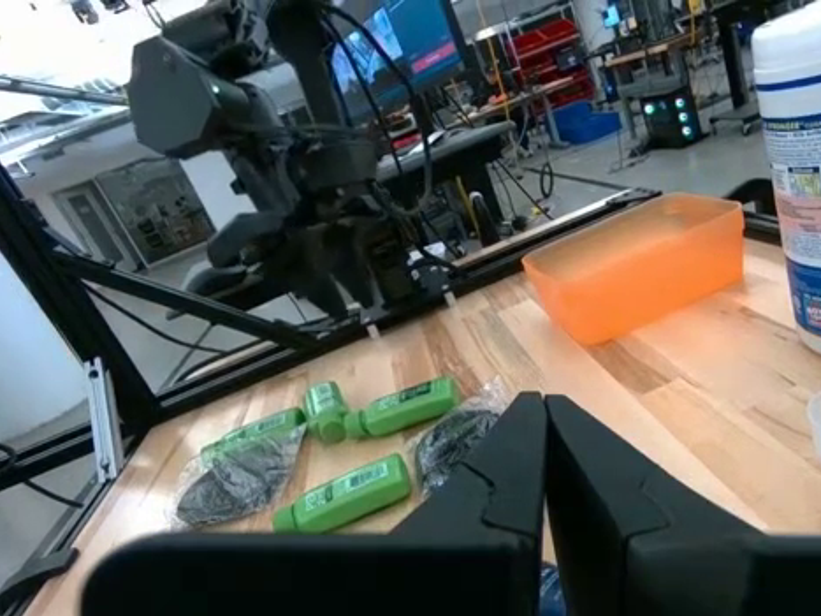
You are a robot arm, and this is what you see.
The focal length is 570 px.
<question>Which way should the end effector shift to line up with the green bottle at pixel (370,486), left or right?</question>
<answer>Left</answer>
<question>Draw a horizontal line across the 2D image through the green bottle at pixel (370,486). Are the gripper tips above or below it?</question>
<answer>Above</answer>
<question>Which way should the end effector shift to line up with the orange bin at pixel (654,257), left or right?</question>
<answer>Right</answer>
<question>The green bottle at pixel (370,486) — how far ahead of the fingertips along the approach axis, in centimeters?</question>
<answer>23.0 centimeters</answer>
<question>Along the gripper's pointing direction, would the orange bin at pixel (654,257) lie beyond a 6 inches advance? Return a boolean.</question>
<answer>True</answer>
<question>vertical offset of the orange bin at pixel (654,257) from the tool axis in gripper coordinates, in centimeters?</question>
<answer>Down by 6.2 centimeters</answer>
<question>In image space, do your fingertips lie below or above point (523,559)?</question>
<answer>Above</answer>
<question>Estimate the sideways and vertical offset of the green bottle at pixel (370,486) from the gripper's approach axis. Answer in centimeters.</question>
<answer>Left by 9.3 centimeters / down by 18.8 centimeters</answer>
